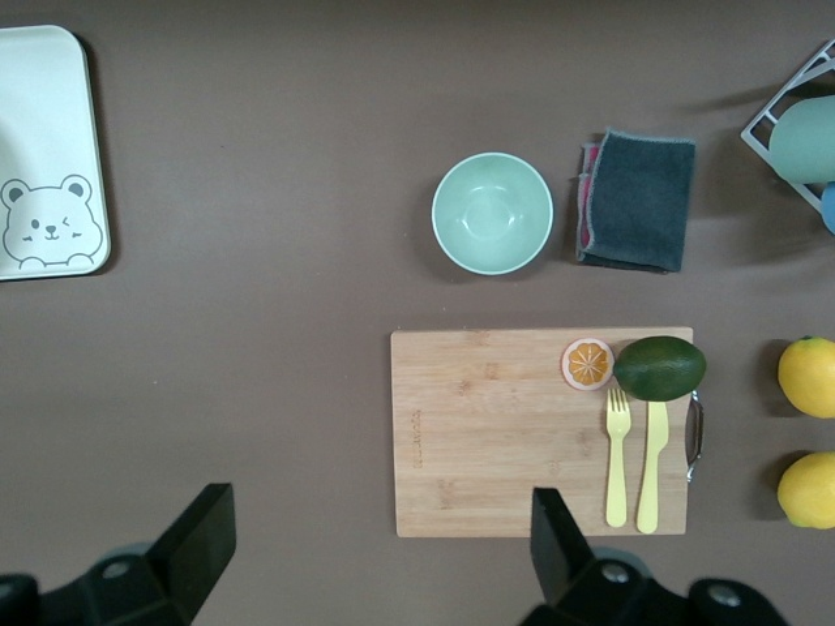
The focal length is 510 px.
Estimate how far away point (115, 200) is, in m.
0.567
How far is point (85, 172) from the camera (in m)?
0.561
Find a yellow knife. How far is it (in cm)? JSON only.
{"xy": [656, 410], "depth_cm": 54.9}
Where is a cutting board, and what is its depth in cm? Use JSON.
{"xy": [491, 423], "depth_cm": 56.2}
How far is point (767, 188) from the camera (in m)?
0.540
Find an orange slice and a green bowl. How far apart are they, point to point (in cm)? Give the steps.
Orange slice: at (587, 359), depth ≈ 54.6 cm
Green bowl: at (491, 205), depth ≈ 53.8 cm
Offset across the image ≈ 19.6 cm
Depth offset = 54.6 - 53.8 = 0.8 cm
Distance = √(offset across the image² + depth offset²) = √(19.6² + 0.8²) = 19.6 cm
